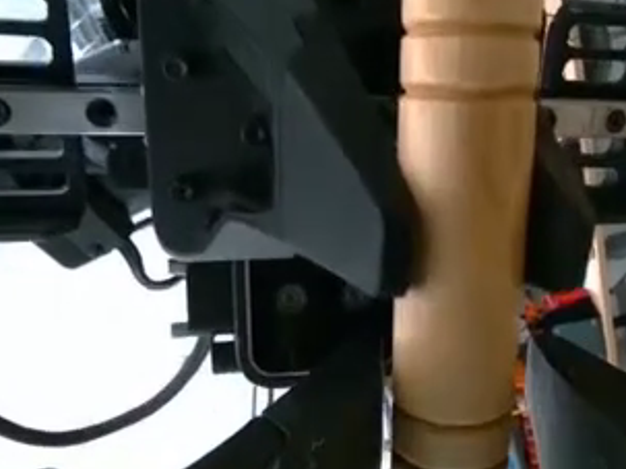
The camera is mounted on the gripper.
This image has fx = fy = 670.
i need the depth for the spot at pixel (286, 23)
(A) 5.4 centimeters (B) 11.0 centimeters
(B)
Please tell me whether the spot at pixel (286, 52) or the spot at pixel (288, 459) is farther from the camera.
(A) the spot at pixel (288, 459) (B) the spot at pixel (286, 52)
(B)
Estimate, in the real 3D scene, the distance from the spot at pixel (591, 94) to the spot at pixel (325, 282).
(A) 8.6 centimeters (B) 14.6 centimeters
(A)
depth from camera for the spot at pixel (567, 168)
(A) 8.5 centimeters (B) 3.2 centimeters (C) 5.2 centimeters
(A)
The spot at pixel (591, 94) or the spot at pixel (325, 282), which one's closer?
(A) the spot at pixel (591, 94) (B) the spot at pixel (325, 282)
(A)
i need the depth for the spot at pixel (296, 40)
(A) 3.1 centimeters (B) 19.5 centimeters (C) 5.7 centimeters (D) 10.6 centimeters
(D)
